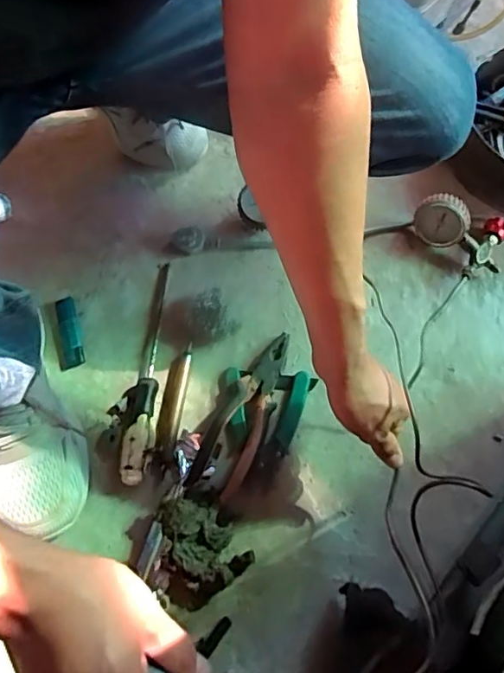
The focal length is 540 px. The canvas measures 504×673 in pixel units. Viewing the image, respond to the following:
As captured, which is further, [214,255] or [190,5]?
[214,255]

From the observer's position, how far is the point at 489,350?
2.164ft

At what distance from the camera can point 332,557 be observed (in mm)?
594

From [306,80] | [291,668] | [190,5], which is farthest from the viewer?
[291,668]

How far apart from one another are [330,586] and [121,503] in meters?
0.23

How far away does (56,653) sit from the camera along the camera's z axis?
33.6cm

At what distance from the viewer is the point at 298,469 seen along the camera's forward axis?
61.2 centimetres

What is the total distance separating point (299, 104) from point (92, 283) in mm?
439

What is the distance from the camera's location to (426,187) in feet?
2.36

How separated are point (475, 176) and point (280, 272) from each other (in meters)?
0.30

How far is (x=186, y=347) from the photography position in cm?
64.6

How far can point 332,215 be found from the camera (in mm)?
387

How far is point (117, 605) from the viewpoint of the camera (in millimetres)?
355

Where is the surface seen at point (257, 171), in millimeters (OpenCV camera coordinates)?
(4, -126, 385)

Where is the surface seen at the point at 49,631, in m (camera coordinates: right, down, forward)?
(-0.112, 0.156, 0.335)

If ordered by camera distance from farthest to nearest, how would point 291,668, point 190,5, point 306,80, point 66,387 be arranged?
1. point 66,387
2. point 291,668
3. point 190,5
4. point 306,80

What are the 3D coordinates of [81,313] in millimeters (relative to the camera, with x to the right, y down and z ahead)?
(-210, -36, 670)

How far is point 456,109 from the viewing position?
44.8 centimetres

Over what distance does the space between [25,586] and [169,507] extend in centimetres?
24.0

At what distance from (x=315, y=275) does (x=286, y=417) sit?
0.792ft

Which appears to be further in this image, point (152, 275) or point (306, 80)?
point (152, 275)

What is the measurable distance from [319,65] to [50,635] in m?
0.36

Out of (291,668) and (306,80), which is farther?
(291,668)
